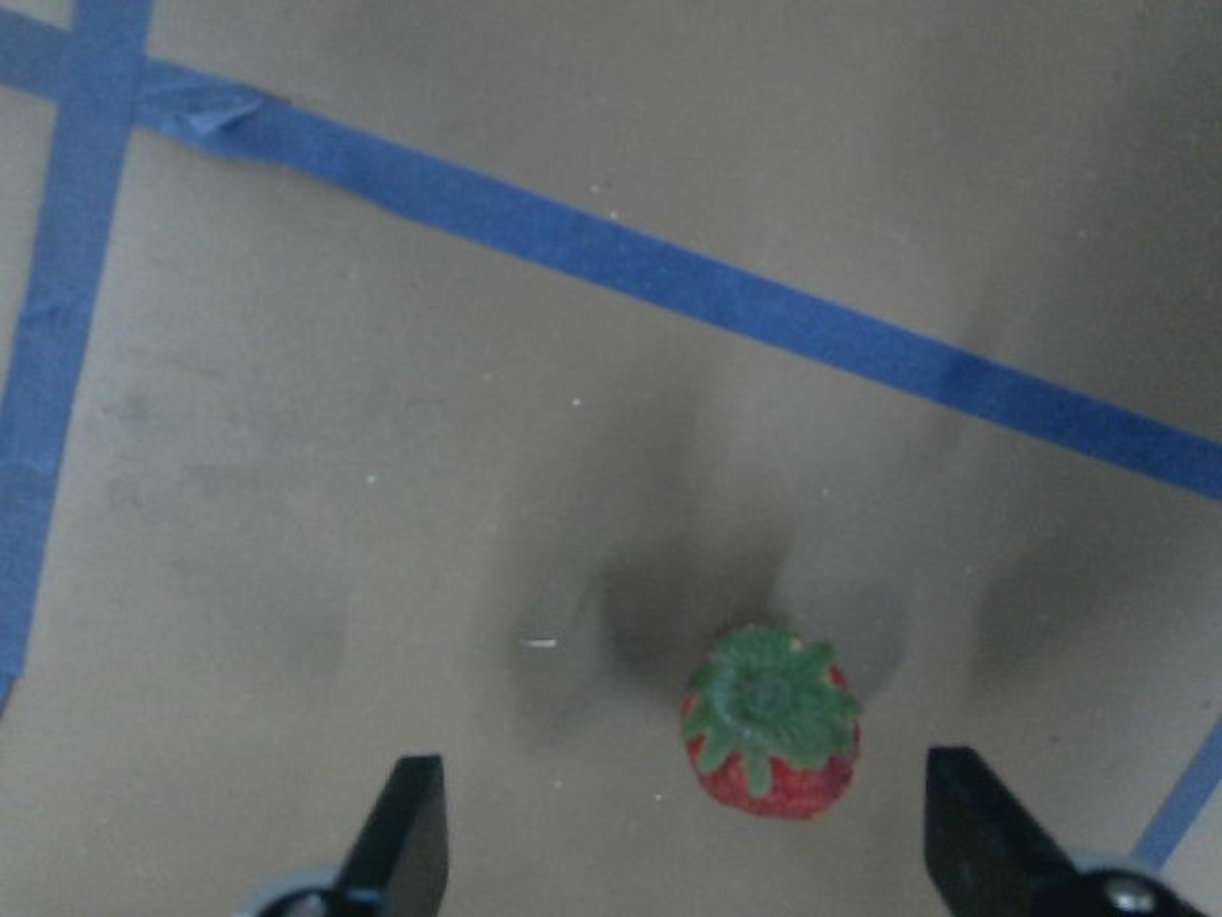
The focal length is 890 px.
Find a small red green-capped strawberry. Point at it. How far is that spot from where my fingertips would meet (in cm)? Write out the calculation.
Where the fingertips would meet: pixel (681, 780), depth: about 16.0 cm
Small red green-capped strawberry: pixel (770, 707), depth: about 15.7 cm
Ahead = object depth - fingertip depth = 15.7 - 16.0 = -0.3 cm
Right of the fingertips: about 1.5 cm
Down from the fingertips: about -1.4 cm
Total distance = sqrt(ahead^2 + right^2 + down^2) = sqrt((-0.3)^2 + 1.5^2 + (-1.4)^2) = 2.1 cm
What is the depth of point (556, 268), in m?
0.142
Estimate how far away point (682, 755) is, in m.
0.176
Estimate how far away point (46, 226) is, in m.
0.132
